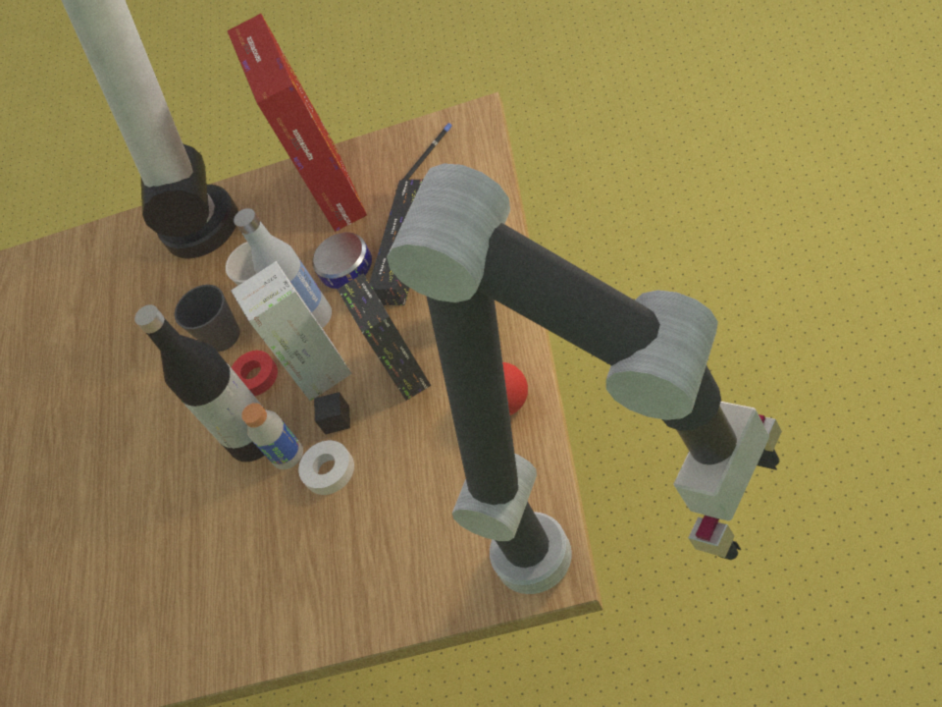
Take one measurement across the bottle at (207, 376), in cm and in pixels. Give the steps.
Real span ≈ 7.3 cm
Edge pixels: (182, 400), (225, 361)
Span in pixels = √((225 - 182)² + (400 - 361)²) = 58 px
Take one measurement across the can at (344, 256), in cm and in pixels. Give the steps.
Real span ≈ 8.2 cm
Edge pixels: (315, 270), (366, 247)
Span in pixels = √((366 - 315)² + (270 - 247)²) = 56 px
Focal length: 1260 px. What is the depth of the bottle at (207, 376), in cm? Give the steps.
Depth = focal length × real span / span in pixels = 1260 × 7.3 / 58 = 158.6 cm
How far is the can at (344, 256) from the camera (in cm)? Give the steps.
Depth = focal length × real span / span in pixels = 1260 × 8.2 / 56 = 184.5 cm
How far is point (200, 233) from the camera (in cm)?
197.2
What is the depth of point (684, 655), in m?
2.099
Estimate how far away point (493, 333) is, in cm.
107.2
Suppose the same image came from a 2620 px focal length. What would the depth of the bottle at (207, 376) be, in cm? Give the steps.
Depth = focal length × real span / span in pixels = 2620 × 7.3 / 58 = 329.8 cm
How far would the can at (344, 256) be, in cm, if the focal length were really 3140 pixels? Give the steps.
Depth = focal length × real span / span in pixels = 3140 × 8.2 / 56 = 459.8 cm
